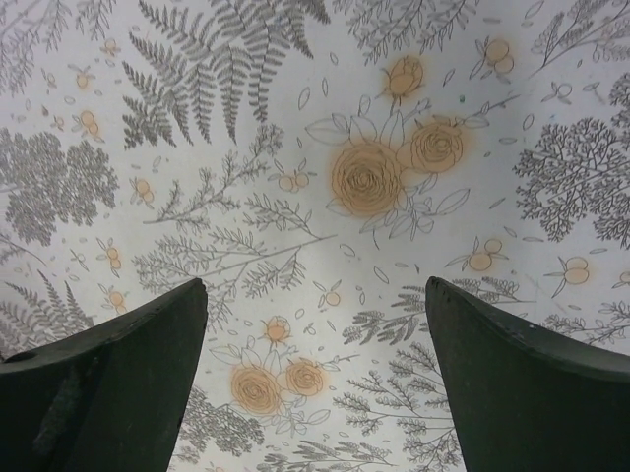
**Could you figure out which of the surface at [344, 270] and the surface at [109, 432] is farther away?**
The surface at [344, 270].

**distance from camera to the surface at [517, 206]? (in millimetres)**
199 mm.

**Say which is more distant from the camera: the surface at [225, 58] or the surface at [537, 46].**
The surface at [225, 58].

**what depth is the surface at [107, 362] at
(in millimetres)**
79 mm.

